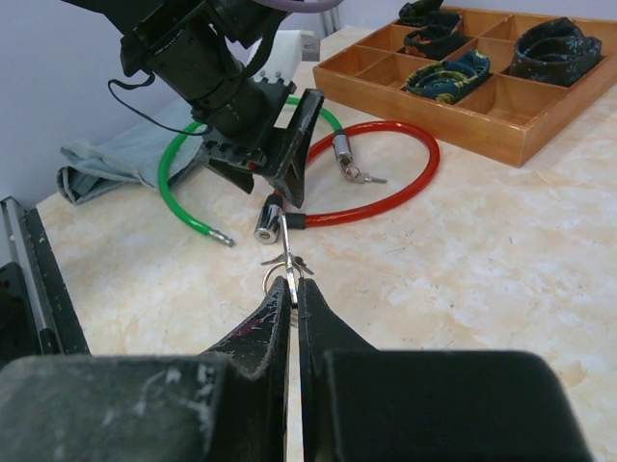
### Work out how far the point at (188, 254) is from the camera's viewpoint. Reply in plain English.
Depth: 436 mm.

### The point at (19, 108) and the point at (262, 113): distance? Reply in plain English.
They're about 492 mm apart.

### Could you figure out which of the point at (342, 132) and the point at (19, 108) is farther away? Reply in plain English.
The point at (19, 108), it's more distant.

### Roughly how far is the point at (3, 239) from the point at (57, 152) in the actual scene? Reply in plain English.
Best guess: 177 mm.

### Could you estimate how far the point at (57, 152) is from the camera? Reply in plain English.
About 648 mm from the camera.

